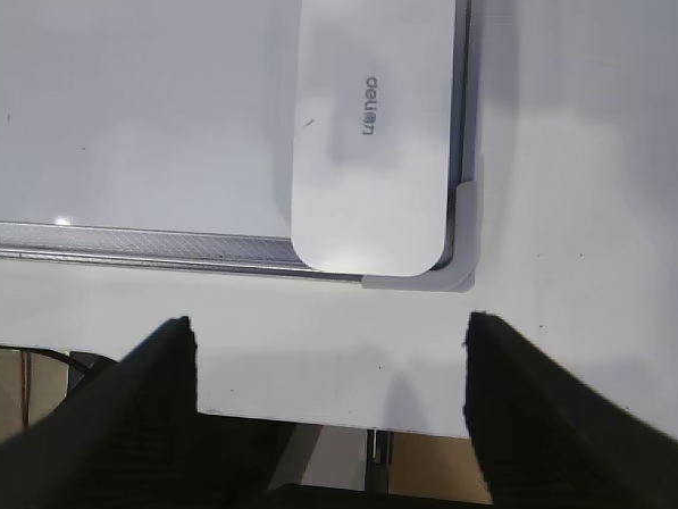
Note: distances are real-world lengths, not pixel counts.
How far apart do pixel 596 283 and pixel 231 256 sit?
165 millimetres

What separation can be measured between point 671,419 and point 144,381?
0.240 m

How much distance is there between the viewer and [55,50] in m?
0.278

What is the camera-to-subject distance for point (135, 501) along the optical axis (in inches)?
3.49

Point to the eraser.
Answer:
(374, 118)

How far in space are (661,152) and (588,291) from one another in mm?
68

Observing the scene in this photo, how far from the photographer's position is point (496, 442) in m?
0.106

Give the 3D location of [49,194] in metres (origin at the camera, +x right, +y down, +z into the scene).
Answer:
(-0.145, -0.030, 0.279)

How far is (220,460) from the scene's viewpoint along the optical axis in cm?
27.4

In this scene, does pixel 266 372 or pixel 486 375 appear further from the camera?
pixel 266 372

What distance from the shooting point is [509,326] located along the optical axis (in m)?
0.113

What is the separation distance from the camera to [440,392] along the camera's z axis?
0.260 meters

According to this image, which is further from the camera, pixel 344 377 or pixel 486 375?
pixel 344 377

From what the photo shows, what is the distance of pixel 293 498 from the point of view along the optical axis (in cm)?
26.9

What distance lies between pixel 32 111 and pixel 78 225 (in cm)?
6.3

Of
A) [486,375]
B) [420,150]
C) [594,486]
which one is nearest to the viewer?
[594,486]

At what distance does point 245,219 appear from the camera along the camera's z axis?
267mm

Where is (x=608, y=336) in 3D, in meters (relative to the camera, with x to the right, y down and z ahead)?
(0.118, 0.036, 0.250)
